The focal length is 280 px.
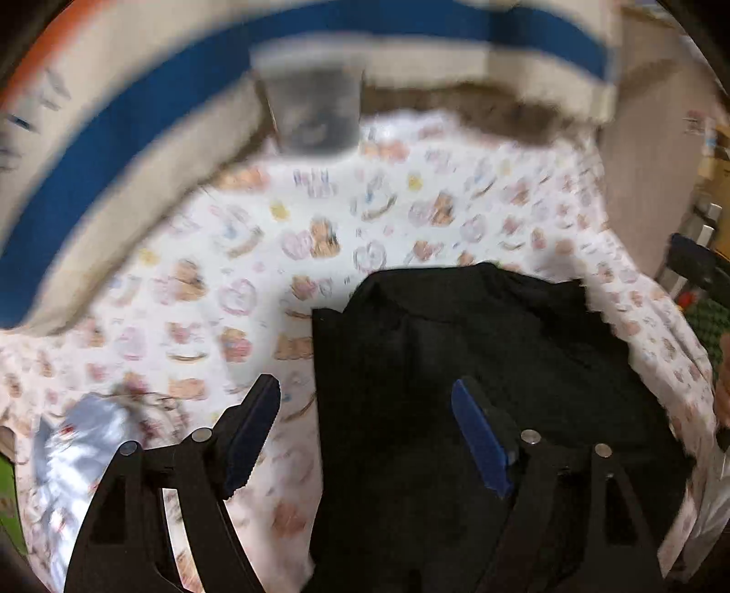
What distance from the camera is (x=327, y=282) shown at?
264 mm

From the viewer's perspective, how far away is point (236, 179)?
0.205 m

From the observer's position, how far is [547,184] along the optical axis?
31.7 cm

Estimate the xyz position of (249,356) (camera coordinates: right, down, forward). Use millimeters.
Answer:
(-107, 49, 245)

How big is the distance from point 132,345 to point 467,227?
1.248 ft

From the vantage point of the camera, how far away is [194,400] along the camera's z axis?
0.227 m

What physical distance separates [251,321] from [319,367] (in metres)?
0.076

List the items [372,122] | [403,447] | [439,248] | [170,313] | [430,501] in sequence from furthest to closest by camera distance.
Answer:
[439,248], [372,122], [170,313], [403,447], [430,501]

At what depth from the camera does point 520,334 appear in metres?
0.238

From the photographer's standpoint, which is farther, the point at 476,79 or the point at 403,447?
the point at 476,79

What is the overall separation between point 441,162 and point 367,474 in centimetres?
29.1

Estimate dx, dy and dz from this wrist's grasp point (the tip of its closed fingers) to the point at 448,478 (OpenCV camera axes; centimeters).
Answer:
(5.7, 8.2, 2.6)

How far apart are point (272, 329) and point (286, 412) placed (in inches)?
3.18

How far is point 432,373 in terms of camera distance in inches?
8.12

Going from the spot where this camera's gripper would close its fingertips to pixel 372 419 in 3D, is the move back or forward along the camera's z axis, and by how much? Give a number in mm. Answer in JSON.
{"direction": "forward", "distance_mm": 64}

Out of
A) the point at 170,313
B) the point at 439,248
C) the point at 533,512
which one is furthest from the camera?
the point at 439,248

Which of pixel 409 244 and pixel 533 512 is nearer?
pixel 533 512

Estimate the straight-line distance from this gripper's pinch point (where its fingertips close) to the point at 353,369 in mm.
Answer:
100

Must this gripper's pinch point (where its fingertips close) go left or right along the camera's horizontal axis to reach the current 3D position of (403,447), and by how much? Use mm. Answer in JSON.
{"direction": "right", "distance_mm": 28}

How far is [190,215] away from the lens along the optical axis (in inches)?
7.83

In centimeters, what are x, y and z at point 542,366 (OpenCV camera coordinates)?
(16.5, 5.6, 21.7)

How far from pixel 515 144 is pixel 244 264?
14.15 inches

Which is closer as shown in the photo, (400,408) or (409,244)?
(400,408)

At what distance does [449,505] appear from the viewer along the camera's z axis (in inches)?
5.61

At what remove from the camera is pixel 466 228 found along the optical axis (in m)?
0.300

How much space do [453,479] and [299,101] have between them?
0.304 meters

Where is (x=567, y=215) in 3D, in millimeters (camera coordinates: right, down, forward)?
(324, -143, 342)
